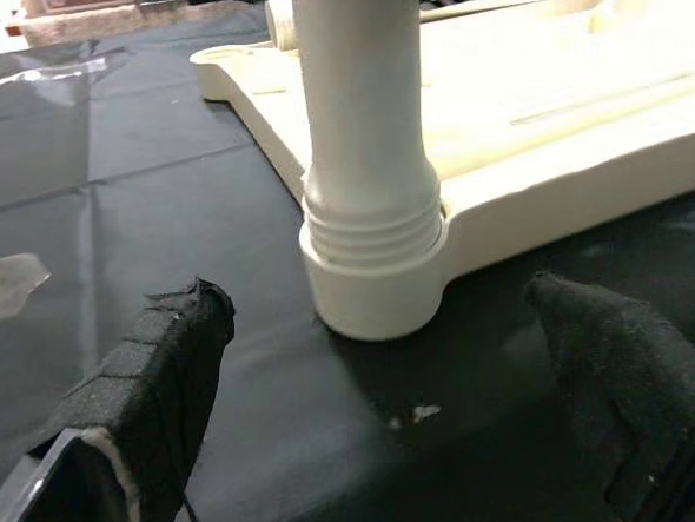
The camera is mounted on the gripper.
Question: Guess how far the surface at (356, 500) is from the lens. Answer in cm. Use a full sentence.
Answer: The surface at (356, 500) lies at roughly 13.8 centimetres from the camera.

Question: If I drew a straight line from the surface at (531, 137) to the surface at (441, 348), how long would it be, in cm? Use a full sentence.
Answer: The real-world distance between the surface at (531, 137) and the surface at (441, 348) is approximately 11.6 centimetres.

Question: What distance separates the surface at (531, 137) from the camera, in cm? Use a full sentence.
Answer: The surface at (531, 137) appears at a camera distance of 22.4 centimetres.

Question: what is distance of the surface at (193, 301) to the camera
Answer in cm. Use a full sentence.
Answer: Relative to the camera, the surface at (193, 301) sits at a depth of 8.4 centimetres.

